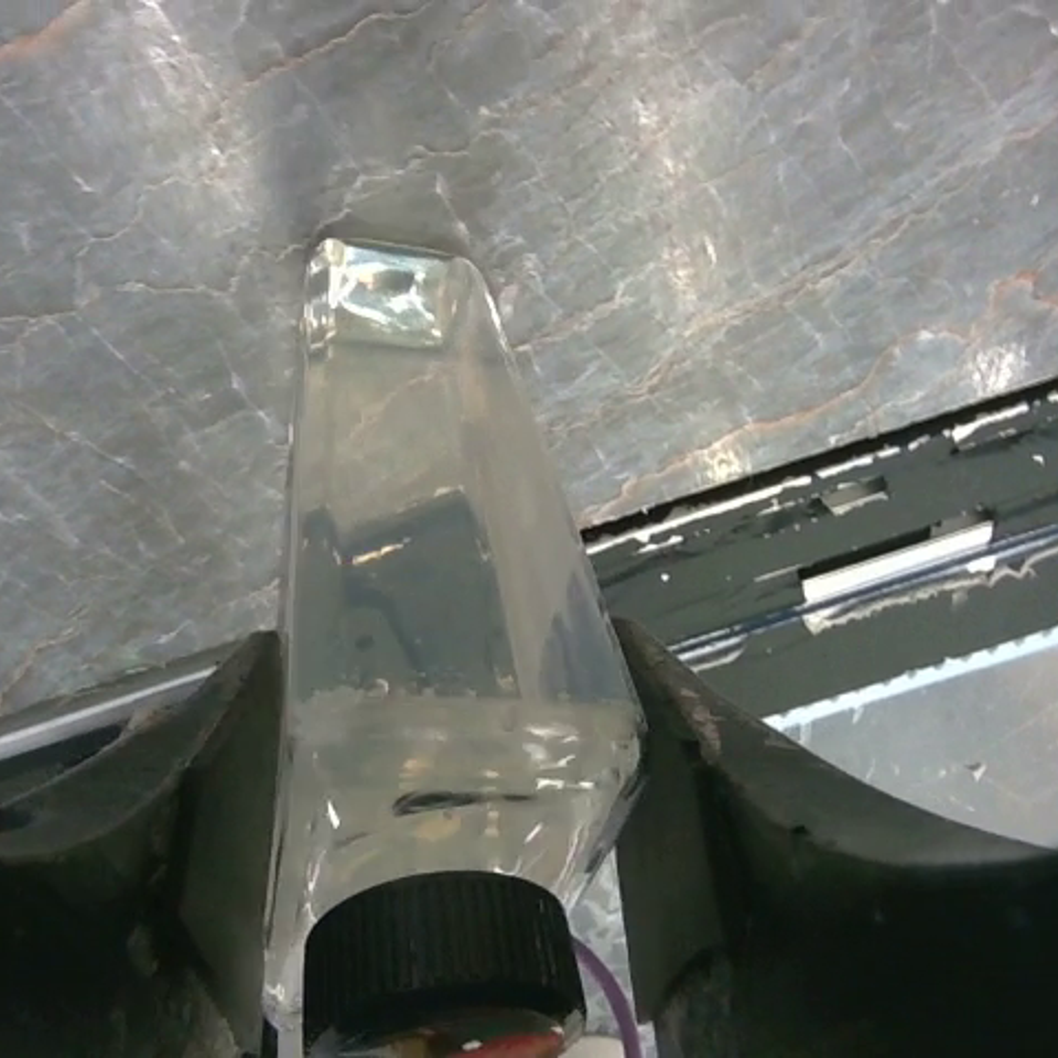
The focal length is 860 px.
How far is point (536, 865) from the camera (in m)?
0.117
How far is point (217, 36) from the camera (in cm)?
19.1
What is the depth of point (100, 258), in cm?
21.7
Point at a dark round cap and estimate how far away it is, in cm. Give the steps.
Pixel: (419, 948)
Endpoints: (304, 968), (572, 942)
Span in pixels = √((572 − 304)² + (968 − 942)²) = 269 px
Real span ≈ 3.3 cm
Depth = focal length × real span ÷ span in pixels = 860 × 3.3 ÷ 269 = 10.6 cm
